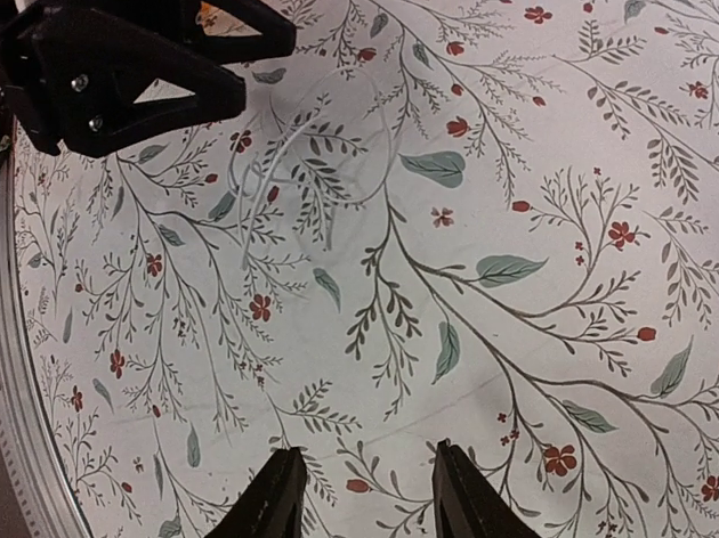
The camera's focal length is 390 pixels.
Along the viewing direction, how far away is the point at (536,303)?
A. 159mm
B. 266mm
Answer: A.
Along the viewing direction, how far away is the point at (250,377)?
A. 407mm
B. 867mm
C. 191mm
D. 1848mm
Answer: C.
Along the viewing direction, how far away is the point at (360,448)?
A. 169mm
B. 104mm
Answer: A.
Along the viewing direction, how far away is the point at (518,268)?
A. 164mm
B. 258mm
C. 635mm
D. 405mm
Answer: A.
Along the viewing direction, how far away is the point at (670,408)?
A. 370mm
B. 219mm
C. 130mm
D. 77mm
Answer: C.
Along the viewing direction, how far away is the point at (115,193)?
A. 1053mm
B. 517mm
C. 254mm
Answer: C.
